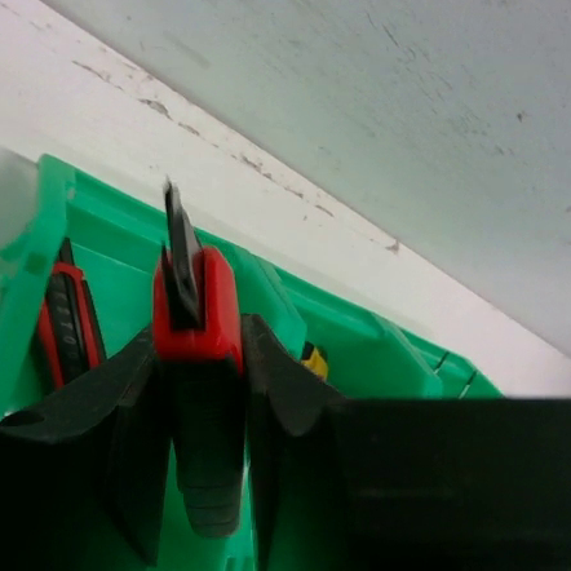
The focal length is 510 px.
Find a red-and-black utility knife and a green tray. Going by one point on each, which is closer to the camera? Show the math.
Red-and-black utility knife: at (197, 335), depth ≈ 9.8 cm
Green tray: at (116, 234), depth ≈ 23.2 cm
Depths: 9.8 < 23.2
Closer to the camera: red-and-black utility knife
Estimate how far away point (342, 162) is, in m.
0.328
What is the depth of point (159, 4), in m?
0.241
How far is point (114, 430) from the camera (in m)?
0.072
